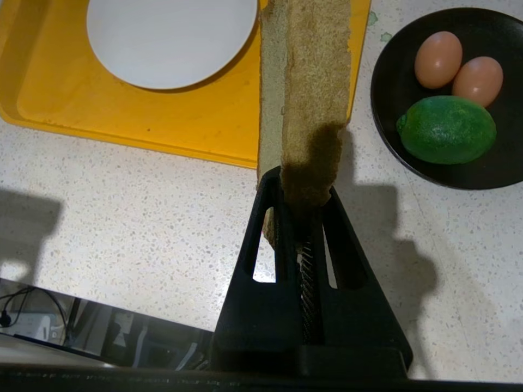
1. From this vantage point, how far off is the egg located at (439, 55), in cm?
About 34.7 centimetres from the camera.
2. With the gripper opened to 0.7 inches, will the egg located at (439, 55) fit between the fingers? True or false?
false
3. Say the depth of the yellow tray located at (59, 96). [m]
Its depth is about 0.423 metres.
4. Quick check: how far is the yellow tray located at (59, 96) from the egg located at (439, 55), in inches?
Looks like 16.9 inches.
